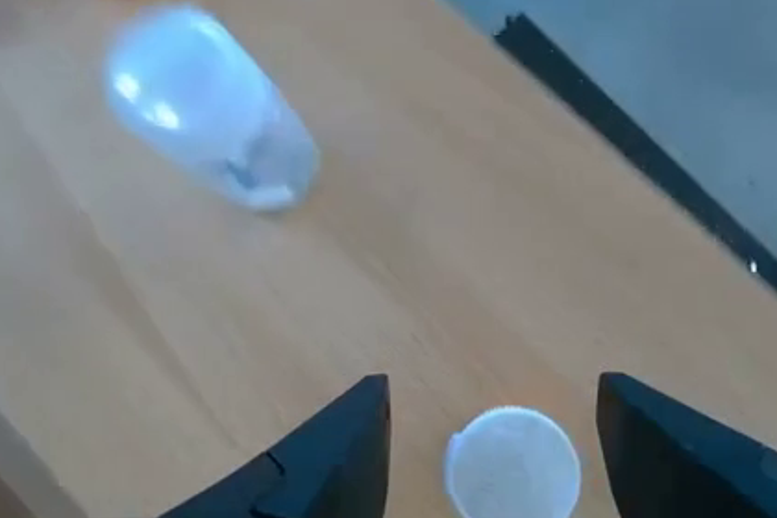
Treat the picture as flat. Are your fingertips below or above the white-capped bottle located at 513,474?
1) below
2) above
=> 2
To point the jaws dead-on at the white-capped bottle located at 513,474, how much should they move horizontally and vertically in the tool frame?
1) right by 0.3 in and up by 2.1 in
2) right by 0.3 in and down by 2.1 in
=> 2
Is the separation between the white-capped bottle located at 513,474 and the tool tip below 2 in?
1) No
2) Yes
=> 1
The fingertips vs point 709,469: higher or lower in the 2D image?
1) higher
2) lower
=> 1
